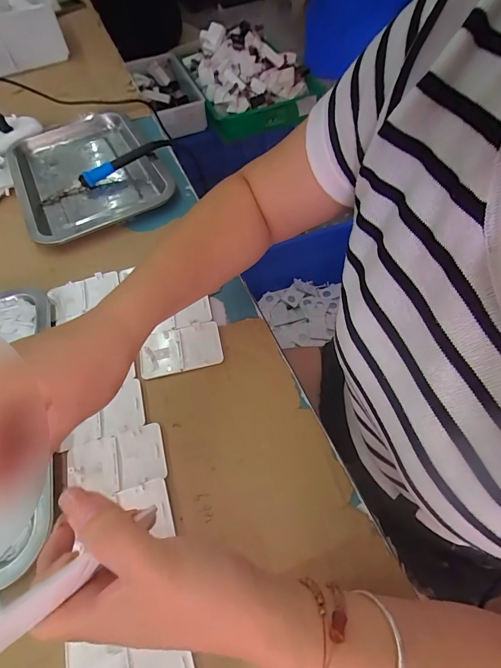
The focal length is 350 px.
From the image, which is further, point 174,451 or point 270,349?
point 270,349

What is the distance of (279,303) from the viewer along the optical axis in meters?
1.176

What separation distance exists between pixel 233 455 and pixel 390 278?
0.201m

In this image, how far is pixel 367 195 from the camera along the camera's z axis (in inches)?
9.66

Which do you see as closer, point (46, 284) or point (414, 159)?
point (414, 159)

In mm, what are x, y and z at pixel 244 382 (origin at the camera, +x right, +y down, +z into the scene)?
(-6, 48, 352)

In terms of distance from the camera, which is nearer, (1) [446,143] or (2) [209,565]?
(2) [209,565]

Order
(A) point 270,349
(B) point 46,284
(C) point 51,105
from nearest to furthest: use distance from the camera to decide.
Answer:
(A) point 270,349 < (B) point 46,284 < (C) point 51,105

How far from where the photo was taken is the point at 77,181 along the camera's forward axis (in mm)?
547

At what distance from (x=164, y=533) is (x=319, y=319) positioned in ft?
2.922

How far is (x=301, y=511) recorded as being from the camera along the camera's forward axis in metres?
0.290

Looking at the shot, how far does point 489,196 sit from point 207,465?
11.11 inches

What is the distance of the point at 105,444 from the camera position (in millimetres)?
328

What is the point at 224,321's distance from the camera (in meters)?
0.401

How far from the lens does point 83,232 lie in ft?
1.554

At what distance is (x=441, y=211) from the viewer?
20.5 centimetres

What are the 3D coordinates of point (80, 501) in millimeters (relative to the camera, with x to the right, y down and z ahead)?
(-82, 81, 169)

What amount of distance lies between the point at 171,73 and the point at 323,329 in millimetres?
1379

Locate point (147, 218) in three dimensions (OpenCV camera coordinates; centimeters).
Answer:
(-14.4, -16.2, 49.4)

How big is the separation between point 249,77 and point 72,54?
65.6 cm

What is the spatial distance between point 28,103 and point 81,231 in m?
0.398

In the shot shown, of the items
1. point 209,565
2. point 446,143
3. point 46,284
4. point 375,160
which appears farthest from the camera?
point 46,284

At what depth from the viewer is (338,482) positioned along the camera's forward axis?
0.976 feet
